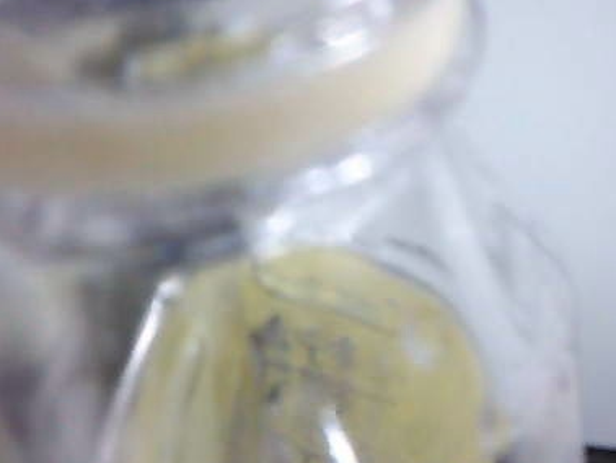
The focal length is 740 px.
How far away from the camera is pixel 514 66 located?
0.374 metres

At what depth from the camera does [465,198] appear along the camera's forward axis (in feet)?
1.150

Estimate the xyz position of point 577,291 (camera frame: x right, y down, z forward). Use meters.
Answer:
(0.125, 0.028, 0.338)

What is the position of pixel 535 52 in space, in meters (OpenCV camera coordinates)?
(0.118, -0.093, 0.375)

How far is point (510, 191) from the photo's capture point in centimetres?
35.5

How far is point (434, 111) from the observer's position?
358mm

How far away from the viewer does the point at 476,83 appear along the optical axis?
1.226ft

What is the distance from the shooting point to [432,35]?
0.361 m

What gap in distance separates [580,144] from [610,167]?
0.059 ft

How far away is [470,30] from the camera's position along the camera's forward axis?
379 mm

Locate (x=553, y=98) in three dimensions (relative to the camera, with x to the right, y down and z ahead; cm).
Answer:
(12.5, -6.8, 36.7)

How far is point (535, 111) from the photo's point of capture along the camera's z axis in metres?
0.366

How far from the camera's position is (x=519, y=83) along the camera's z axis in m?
0.372
